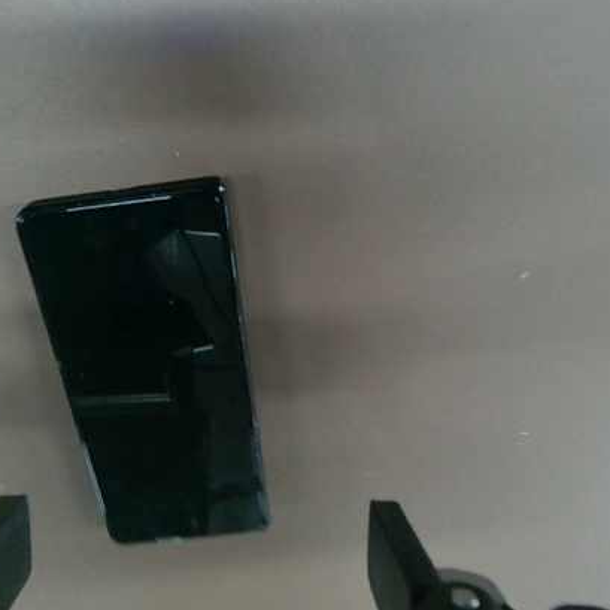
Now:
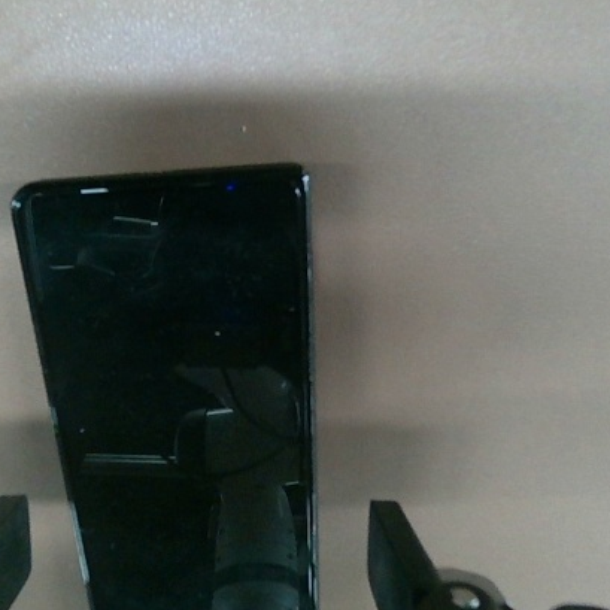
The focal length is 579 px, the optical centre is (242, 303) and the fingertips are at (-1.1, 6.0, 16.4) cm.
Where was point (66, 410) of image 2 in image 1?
[68, 361]
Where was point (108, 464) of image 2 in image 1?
[106, 406]
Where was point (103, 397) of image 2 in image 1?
[97, 349]
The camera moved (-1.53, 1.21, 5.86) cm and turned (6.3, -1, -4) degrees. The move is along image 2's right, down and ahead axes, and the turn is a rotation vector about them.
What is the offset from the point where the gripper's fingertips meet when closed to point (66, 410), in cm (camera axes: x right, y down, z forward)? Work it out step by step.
In image 1: (68, 361)
Lens distortion: small
With the camera's turn undone = (68, 361) rotated by (-6.3, 1, 4) degrees = (70, 414)
Shift in x = 70 - 66 = 4 px, too small to triangulate
Estimated depth ≈ 14.9 cm
Right of the camera = (x - centre x) * depth / focal length = (66 - 242) * 14.9 / 579 = -4.5 cm
Down from the camera = (y - centre y) * depth / focal length = (410 - 303) * 14.9 / 579 = 2.8 cm
Offset = (right, down, depth) - fingertips = (-4.5, 2.8, 14.9) - (-1.1, 6.0, 16.4) = (-3.4, -3.2, -1.5) cm
Would closing now pinch that exact spot? no
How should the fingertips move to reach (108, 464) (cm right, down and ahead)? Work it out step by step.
In image 1: (106, 406)
Lens distortion: small
With the camera's turn undone = (106, 406) rotated by (-6.3, 1, 4) degrees = (104, 463)
Shift in x = 104 - 108 = -4 px, too small to triangulate
Estimated depth ≈ 15.5 cm
Right of the camera = (x - centre x) * depth / focal length = (108 - 242) * 15.5 / 579 = -3.6 cm
Down from the camera = (y - centre y) * depth / focal length = (464 - 303) * 15.5 / 579 = 4.3 cm
Offset = (right, down, depth) - fingertips = (-3.6, 4.3, 15.5) - (-1.1, 6.0, 16.4) = (-2.5, -1.7, -0.9) cm
Would closing now pinch that exact spot? maybe
